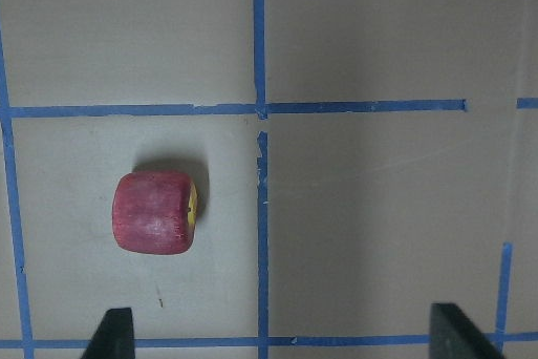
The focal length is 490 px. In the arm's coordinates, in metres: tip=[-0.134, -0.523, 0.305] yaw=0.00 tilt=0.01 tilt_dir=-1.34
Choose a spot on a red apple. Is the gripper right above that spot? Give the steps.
Red apple: at (155, 202)
Going straight down, the gripper lands at: (255, 160)
Gap right in the picture ≈ -0.085 m
Gap up in the picture ≈ -0.023 m
Picture right, in the arm's axes = (cos(yaw), sin(yaw)) = (cos(0.00), sin(0.00)) = (1.000, 0.000)
Picture up, in the arm's axes = (-sin(yaw), cos(yaw)) = (0.000, 1.000)
Move = gap right · picture right + gap up · picture up = -0.085 · (1.000, 0.000) + (-0.023) · (0.000, 1.000) = (-0.085, -0.023) m
New position = tip + move = (-0.134, -0.523) + (-0.085, -0.023) = (-0.219, -0.546) m
Distance to move = √((-0.085)² + (-0.023)²) = 0.088 m
Lined up (within 0.02 m)? 0.088 ≥ 0.02, so no
